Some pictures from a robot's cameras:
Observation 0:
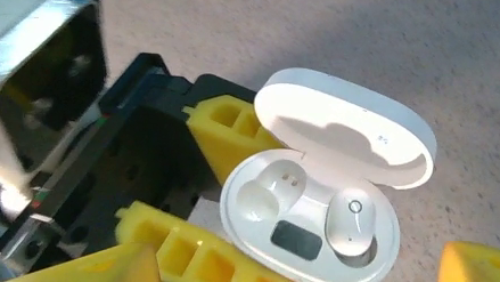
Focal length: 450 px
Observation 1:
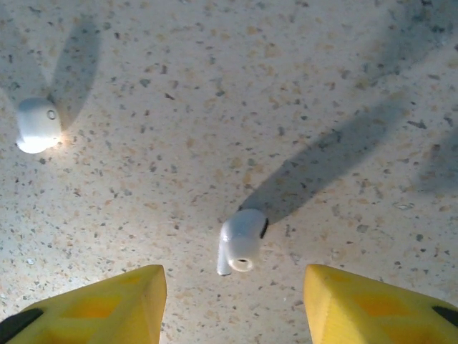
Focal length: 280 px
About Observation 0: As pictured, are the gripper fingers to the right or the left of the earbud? Left.
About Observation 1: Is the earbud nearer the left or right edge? Left.
